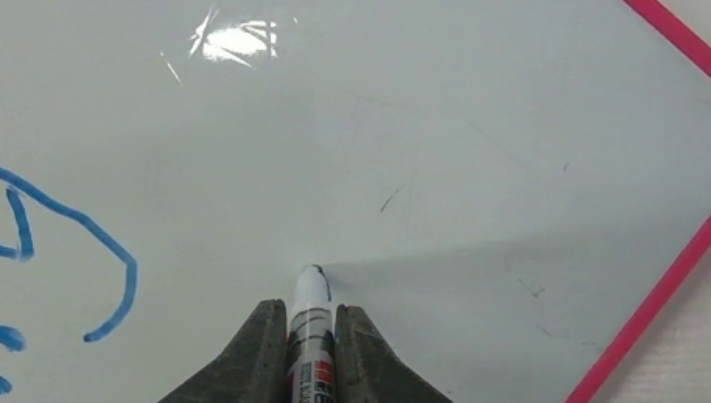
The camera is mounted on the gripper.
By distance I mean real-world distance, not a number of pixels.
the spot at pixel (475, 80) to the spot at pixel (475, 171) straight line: 0.025 m.
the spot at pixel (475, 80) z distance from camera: 0.184 m.
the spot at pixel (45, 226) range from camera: 0.175 m.
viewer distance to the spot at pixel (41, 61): 0.170 m.
